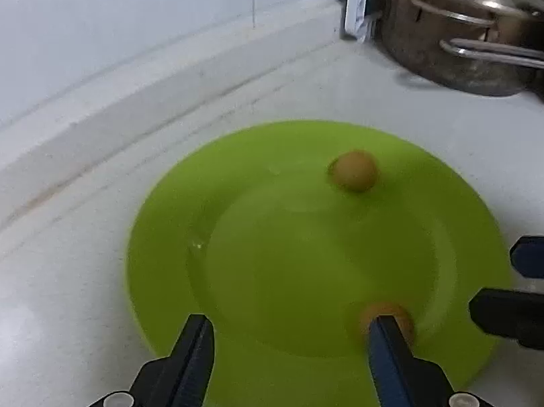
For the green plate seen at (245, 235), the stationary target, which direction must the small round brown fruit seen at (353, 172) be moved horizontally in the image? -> Left.
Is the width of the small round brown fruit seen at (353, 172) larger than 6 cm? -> No.
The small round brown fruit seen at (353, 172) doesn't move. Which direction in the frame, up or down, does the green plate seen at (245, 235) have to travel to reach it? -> Up.
